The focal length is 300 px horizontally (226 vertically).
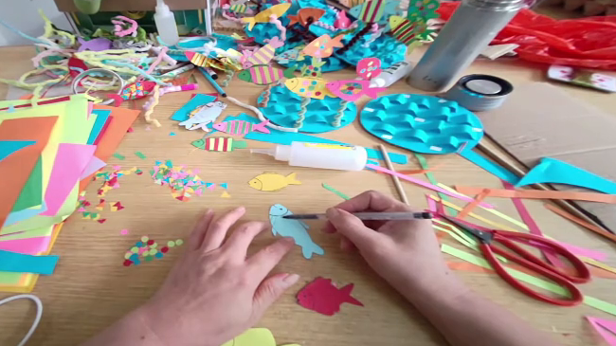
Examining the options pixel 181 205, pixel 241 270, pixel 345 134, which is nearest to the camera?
pixel 241 270

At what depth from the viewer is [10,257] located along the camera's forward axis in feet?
0.820

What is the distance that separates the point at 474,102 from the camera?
0.499 meters

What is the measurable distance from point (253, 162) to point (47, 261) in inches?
10.69

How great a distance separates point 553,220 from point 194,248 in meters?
0.376

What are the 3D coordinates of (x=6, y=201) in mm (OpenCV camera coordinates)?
(-349, 52, 272)

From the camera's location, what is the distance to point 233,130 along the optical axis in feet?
1.376

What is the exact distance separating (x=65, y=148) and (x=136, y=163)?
0.108 m

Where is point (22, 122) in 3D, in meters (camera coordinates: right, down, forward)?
(-0.421, -0.095, 0.335)

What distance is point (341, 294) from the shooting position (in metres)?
0.314

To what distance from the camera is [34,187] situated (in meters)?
0.290

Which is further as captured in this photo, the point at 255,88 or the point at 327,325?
the point at 255,88

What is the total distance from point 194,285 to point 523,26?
0.774m

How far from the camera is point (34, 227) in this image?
26.8 centimetres

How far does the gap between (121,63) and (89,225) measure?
0.353 metres

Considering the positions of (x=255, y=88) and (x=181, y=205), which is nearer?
(x=181, y=205)

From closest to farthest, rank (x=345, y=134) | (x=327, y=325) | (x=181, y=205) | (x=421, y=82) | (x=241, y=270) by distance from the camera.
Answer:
1. (x=241, y=270)
2. (x=327, y=325)
3. (x=181, y=205)
4. (x=345, y=134)
5. (x=421, y=82)

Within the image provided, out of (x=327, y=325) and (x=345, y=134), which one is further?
(x=345, y=134)

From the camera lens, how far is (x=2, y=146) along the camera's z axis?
0.308 meters

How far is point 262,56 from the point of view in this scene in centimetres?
42.2

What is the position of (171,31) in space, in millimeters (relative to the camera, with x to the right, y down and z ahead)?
(-263, -378, 511)

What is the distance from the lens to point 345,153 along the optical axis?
0.385 meters

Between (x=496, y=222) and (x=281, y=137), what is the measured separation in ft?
0.842
